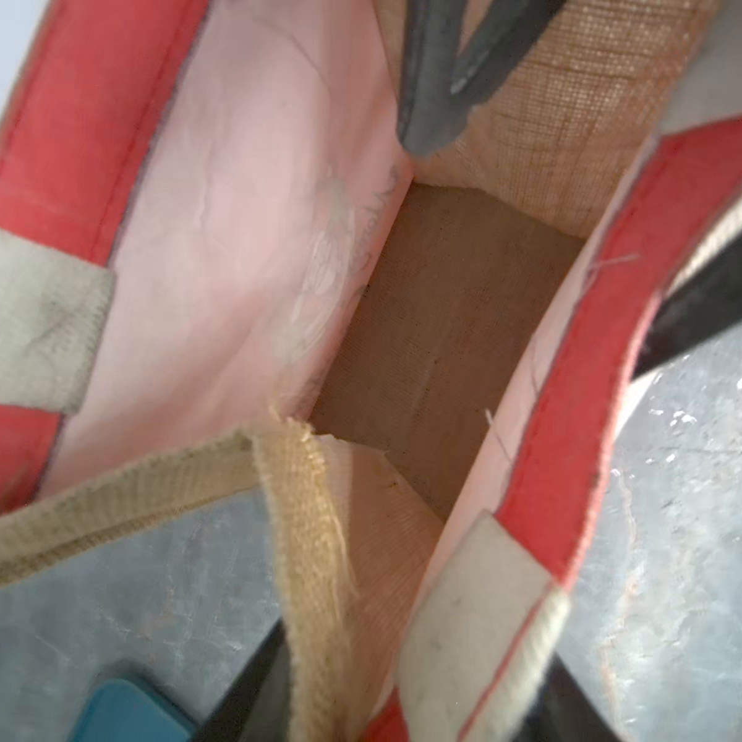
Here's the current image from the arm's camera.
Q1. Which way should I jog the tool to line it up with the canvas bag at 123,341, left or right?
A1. left

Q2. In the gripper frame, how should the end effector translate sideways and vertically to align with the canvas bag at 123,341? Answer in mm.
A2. left by 89 mm, up by 38 mm

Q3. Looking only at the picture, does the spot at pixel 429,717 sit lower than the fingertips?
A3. yes

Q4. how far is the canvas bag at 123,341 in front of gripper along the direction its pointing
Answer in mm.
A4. 59 mm

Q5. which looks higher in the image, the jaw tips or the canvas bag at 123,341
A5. the canvas bag at 123,341

